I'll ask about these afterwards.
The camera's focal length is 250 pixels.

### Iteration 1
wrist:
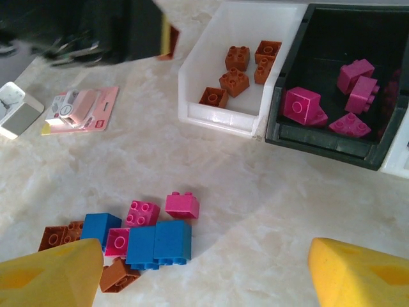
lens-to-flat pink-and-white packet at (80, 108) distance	421mm
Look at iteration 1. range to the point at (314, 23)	316mm
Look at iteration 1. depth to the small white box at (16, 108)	437mm

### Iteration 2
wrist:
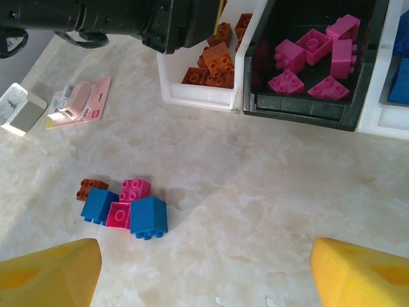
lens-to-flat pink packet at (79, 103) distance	447mm
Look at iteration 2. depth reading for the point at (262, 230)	266mm
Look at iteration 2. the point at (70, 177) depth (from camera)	401mm
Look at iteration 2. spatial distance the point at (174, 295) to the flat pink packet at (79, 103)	359mm
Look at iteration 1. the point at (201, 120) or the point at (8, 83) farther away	the point at (8, 83)
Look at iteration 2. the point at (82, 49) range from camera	552mm
